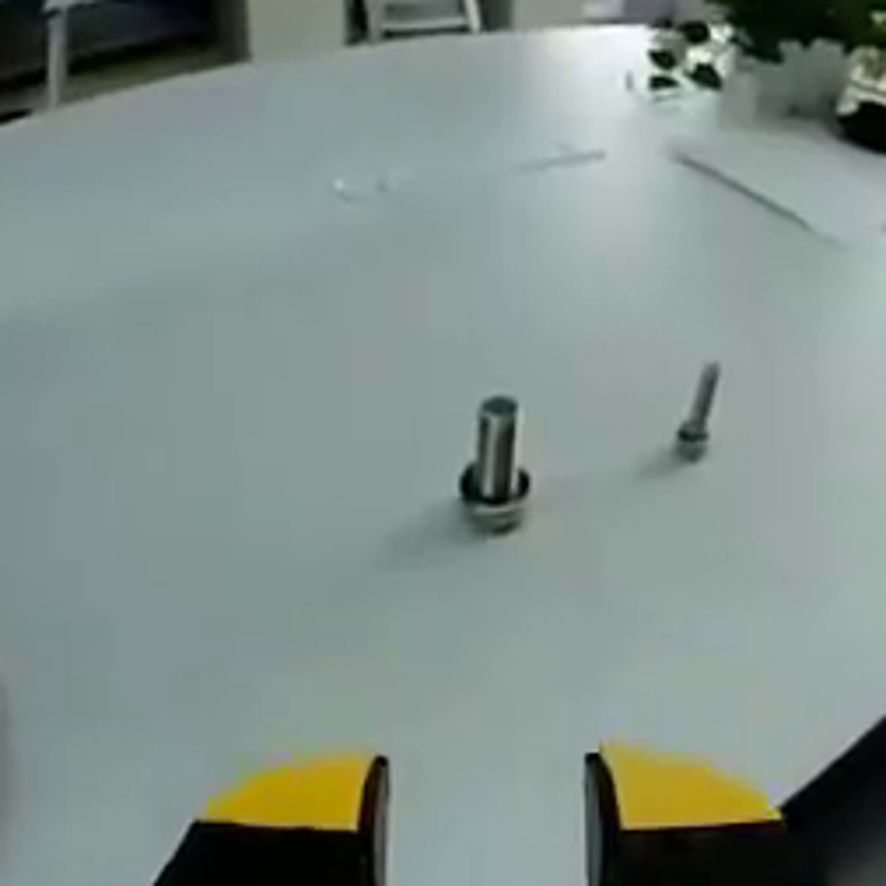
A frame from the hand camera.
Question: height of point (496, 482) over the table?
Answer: approx. 3.0 cm

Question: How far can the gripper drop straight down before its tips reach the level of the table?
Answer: approx. 16.5 cm

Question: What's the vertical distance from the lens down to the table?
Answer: approx. 28.6 cm

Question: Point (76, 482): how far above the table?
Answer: approx. 0.0 cm

